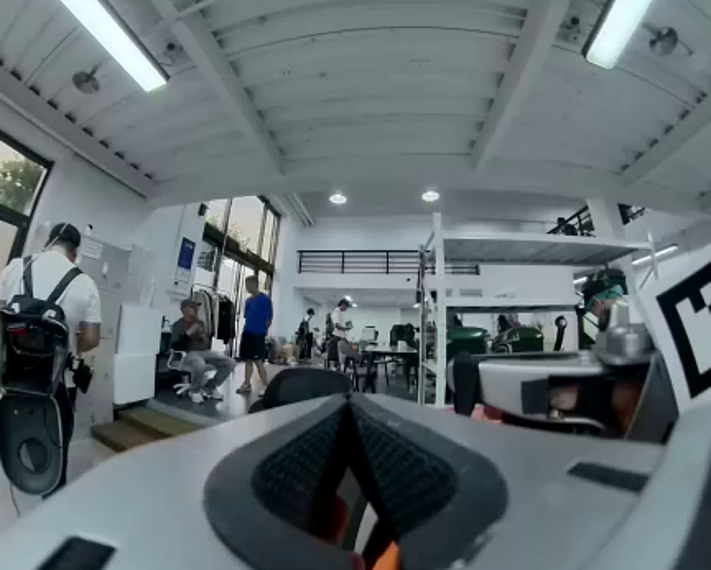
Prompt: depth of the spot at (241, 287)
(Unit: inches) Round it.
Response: Approximately 214 inches.

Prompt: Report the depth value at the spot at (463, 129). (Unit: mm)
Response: Looks like 1830 millimetres.

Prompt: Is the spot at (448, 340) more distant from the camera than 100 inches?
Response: No

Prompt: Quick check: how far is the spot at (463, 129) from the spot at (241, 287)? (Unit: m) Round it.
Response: Looks like 5.28 metres.

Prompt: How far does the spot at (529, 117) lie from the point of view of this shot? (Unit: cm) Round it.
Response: Looks like 157 centimetres.

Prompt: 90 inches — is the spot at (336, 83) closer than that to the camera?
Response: Yes

